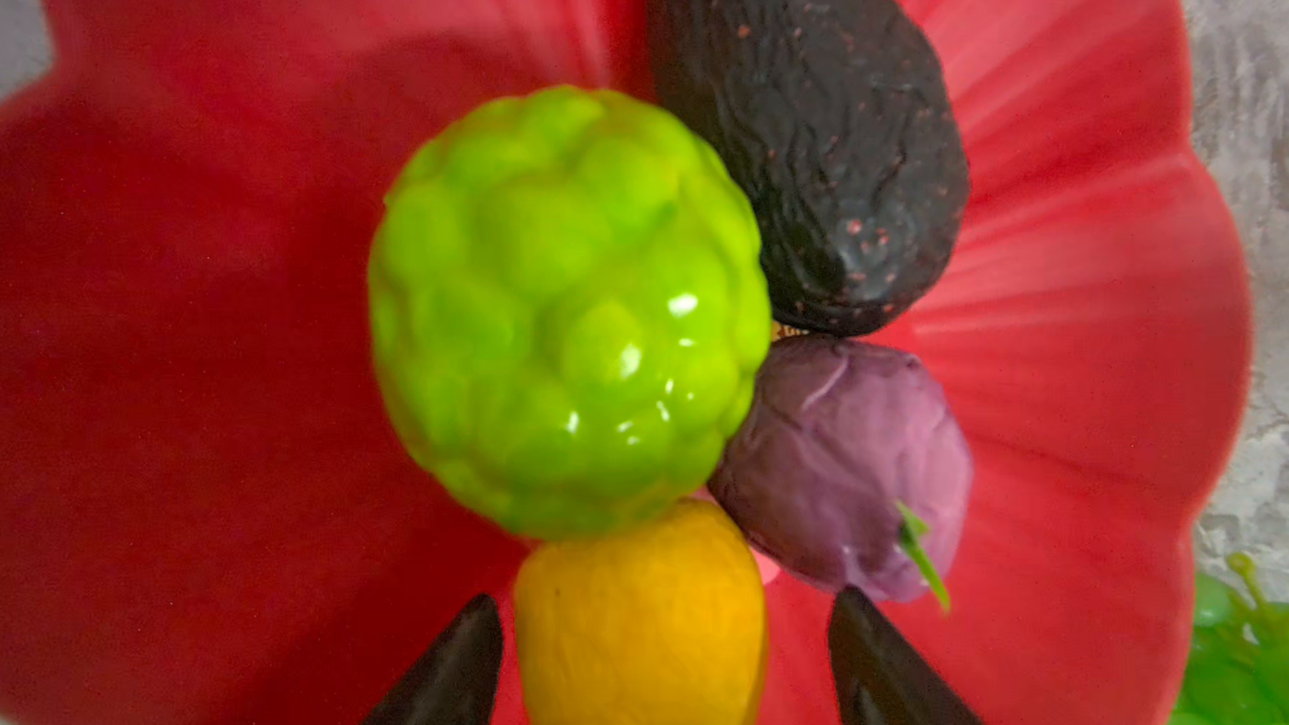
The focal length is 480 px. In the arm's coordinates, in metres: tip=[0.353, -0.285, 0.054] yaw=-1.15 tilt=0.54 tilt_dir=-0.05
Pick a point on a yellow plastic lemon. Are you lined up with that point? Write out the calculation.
Yellow plastic lemon: at (637, 643)
Where the gripper would land: (659, 621)
Offset right in the image ≈ -0.007 m
Offset up in the image ≈ 0.003 m
Image right, in the arm's axes = (cos(yaw), sin(yaw)) = (cos(-1.15), sin(-1.15)) = (0.408, -0.913)
Image up, in the arm's axes = (-sin(yaw), cos(yaw)) = (0.913, 0.408)
Move = offset right · image right + offset up · image up = -0.007 · (0.408, -0.913) + 0.003 · (0.913, 0.408) = (0.000, 0.008) m
Target = tip + move = (0.353, -0.285) + (0.000, 0.008) = (0.353, -0.277) m
Length of the move = √(0.000² + 0.008²) = 0.008 m
Lined up (within 0.02 m)? 0.008 < 0.02, so yes
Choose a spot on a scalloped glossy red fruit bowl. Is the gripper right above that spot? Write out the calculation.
Scalloped glossy red fruit bowl: at (1068, 235)
Where the gripper would land: (659, 621)
Offset right in the image ≈ 0.118 m
Offset up in the image ≈ 0.078 m
Image right, in the arm's axes = (cos(yaw), sin(yaw)) = (cos(-1.15), sin(-1.15)) = (0.408, -0.913)
Image up, in the arm's axes = (-sin(yaw), cos(yaw)) = (0.913, 0.408)
Move = offset right · image right + offset up · image up = 0.118 · (0.408, -0.913) + 0.078 · (0.913, 0.408) = (0.119, -0.076) m
Target = tip + move = (0.353, -0.285) + (0.119, -0.076) = (0.472, -0.361) m
Length of the move = √(0.119² + (-0.076)²) = 0.141 m
Lined up (within 0.02 m)? 0.141 ≥ 0.02, so no
